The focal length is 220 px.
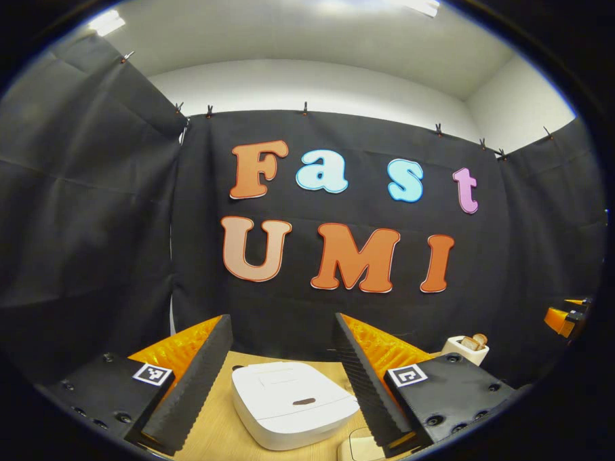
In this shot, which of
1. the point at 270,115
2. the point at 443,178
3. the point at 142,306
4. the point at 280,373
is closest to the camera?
the point at 280,373

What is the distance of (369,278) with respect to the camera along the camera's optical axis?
86.8 centimetres

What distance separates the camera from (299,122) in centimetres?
99.4

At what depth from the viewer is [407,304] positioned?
0.849 m

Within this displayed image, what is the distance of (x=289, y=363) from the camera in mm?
491

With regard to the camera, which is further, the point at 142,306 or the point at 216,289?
the point at 216,289

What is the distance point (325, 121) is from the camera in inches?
38.98

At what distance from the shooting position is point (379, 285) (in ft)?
2.831

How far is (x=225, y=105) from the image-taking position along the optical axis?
1061mm

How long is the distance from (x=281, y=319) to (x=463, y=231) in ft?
3.246

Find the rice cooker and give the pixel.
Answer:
(292,403)

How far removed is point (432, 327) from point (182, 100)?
211.6 cm

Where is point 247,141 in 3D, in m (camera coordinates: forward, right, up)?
(0.988, -0.293, 0.517)

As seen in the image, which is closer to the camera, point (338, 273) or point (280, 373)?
point (280, 373)

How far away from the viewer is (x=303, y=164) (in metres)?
0.955

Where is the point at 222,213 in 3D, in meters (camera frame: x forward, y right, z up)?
(0.951, -0.392, 0.092)

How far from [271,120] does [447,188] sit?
3.249 feet

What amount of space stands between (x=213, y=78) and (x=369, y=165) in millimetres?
1304
